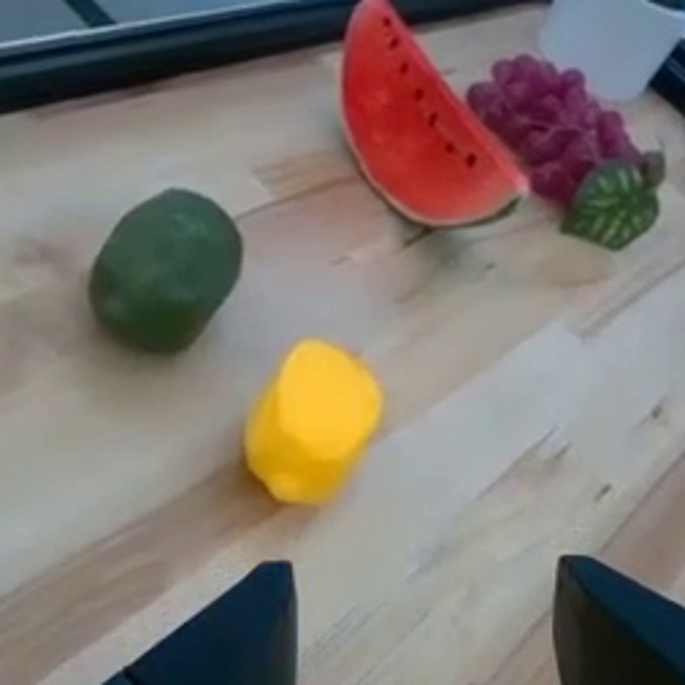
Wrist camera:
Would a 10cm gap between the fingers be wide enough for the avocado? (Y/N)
Y.
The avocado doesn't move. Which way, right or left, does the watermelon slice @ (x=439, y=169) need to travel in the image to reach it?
Left.
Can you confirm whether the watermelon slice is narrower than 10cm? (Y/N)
Y.
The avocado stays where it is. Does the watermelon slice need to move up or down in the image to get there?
Down.
